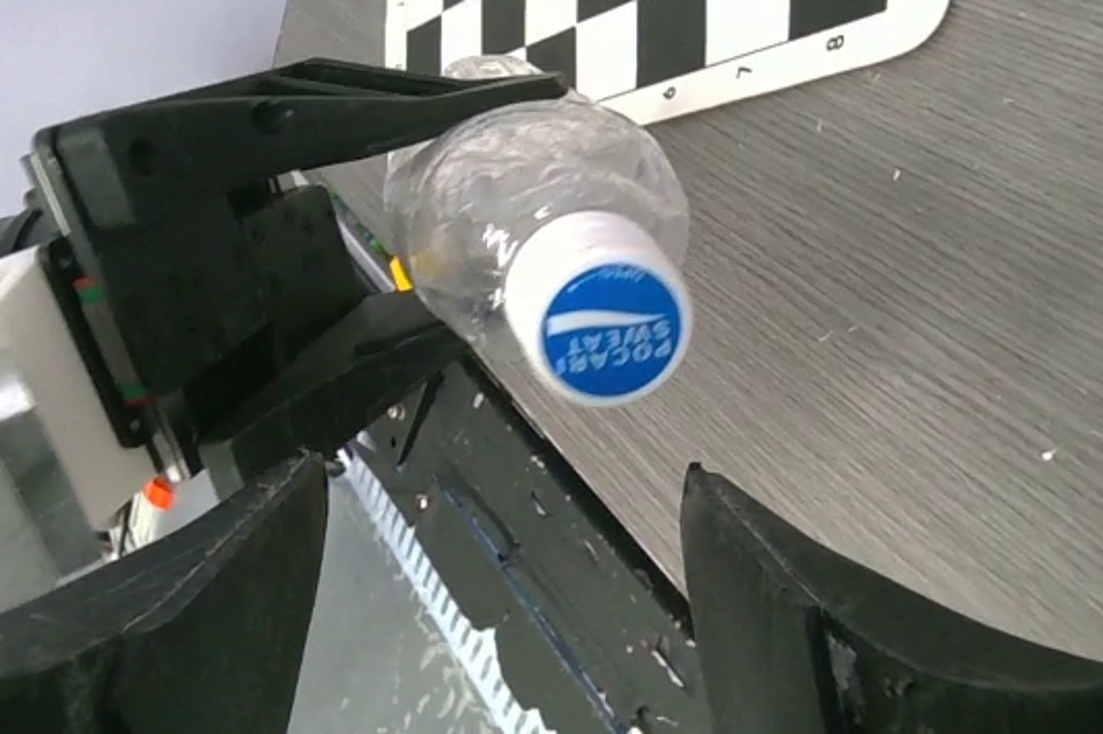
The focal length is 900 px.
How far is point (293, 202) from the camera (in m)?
0.252
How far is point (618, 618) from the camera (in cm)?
37.8
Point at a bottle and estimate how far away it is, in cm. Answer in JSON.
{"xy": [540, 208], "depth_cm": 17.8}
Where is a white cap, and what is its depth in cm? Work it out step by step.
Pixel: (600, 314)
Endpoints: (550, 222), (648, 393)
Size in the image = √((648 − 550)² + (393 − 222)²) = 197 px
Physical size ≈ 3.5 cm
Depth = focal length × physical size ÷ size in the image = 900 × 3.5 ÷ 197 = 16.0 cm
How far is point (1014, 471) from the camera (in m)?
0.251
